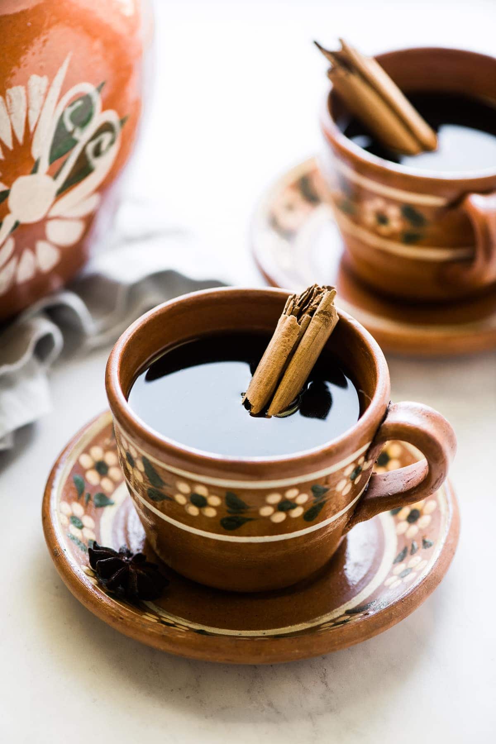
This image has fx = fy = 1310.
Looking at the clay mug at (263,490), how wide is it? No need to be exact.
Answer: Approximately 98 mm.
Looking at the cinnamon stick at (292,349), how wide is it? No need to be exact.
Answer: Approximately 17 mm.
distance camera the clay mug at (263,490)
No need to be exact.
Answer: Approximately 409 mm.
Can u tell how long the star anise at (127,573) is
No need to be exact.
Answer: Approximately 29 mm.
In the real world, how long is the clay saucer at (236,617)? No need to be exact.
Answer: Approximately 133 mm.
